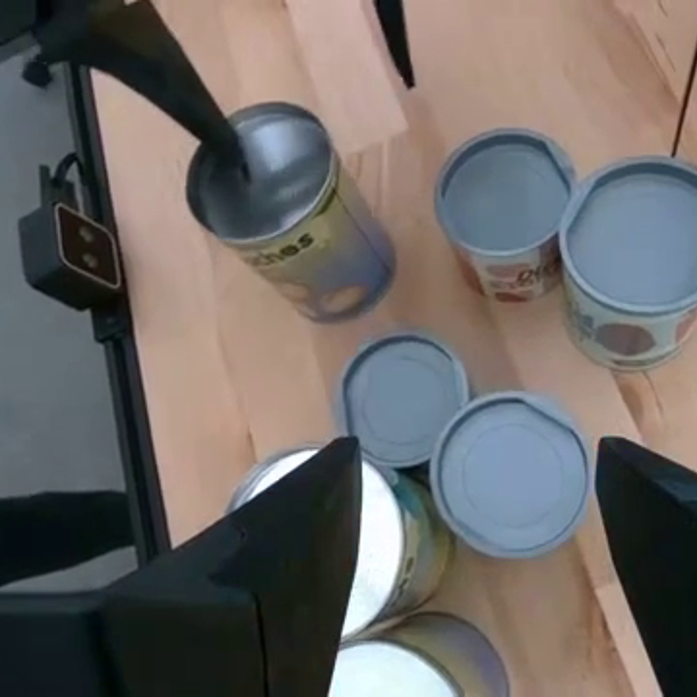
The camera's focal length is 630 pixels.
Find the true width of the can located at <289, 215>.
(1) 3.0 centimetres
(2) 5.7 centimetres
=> (2)
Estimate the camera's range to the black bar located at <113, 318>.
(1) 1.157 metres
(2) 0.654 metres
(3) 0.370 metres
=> (3)
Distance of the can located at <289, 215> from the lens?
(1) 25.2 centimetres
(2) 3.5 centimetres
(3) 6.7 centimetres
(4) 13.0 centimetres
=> (1)
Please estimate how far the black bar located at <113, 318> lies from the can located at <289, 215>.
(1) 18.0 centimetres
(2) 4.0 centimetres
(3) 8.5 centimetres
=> (1)
